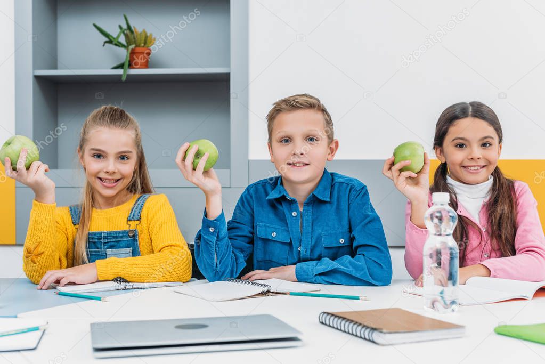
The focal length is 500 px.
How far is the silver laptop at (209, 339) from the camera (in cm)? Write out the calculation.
Edges: (90, 340), (298, 331)
Physical size across the line of sight ≈ 28.9 cm
Size in the image = √((298 − 90)² + (340 − 331)²) = 208 px
Distance = focal length × physical size ÷ size in the image = 500 × 28.9 ÷ 208 = 69.5 cm
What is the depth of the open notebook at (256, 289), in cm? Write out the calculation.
Edges: (182, 293), (312, 285)
Physical size across the line of sight ≈ 30.4 cm
Size in the image = √((312 − 182)² + (293 − 285)²) = 130 px
Distance = focal length × physical size ÷ size in the image = 500 × 30.4 ÷ 130 = 116.9 cm
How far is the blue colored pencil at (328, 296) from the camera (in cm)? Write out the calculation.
Edges: (288, 293), (367, 298)
Physical size across the line of sight ≈ 17.1 cm
Size in the image = √((367 − 288)² + (298 − 293)²) = 79 px
Distance = focal length × physical size ÷ size in the image = 500 × 17.1 ÷ 79 = 108.2 cm
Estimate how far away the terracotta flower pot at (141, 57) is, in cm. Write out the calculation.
Edges: (129, 57), (150, 57)
Physical size across the line of sight ≈ 9.9 cm
Size in the image = 150 − 129 = 21 px
Distance = focal length × physical size ÷ size in the image = 500 × 9.9 ÷ 21 = 235.7 cm
